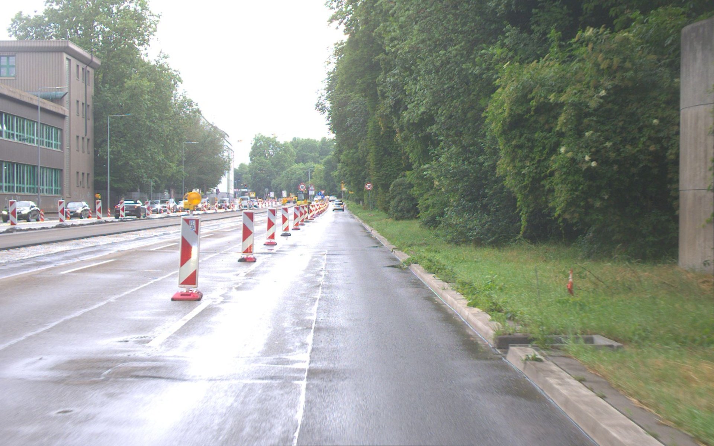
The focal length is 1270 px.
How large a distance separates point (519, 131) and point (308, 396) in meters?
17.1

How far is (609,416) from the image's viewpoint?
27.6 feet

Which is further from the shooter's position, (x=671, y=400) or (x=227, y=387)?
(x=227, y=387)

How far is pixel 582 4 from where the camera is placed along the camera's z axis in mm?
32788

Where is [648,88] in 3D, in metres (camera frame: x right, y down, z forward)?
(5.91, -2.60, 25.62)

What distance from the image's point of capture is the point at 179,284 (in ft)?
72.1

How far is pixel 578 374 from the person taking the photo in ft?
34.2

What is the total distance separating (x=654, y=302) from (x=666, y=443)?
8.95m

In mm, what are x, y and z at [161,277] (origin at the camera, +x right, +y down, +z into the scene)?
(-3643, 1096, 24005)

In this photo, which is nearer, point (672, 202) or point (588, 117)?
point (588, 117)

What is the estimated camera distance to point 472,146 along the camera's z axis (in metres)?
35.0

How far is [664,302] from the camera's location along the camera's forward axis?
16.0 m

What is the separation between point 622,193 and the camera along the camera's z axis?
2491cm

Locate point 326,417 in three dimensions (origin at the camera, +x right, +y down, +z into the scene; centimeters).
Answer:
(-20, 138, 892)

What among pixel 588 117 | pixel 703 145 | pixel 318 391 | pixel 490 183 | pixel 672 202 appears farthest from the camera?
pixel 490 183

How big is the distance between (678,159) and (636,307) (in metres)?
9.64

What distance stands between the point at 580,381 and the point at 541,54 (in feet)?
72.1

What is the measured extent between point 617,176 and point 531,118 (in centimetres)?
232

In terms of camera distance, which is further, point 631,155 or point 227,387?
point 631,155

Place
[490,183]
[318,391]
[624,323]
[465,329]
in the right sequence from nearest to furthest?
1. [318,391]
2. [624,323]
3. [465,329]
4. [490,183]

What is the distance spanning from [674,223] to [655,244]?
1.83 feet

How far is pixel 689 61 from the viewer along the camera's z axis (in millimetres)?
25354

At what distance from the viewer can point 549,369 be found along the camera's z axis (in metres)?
10.7
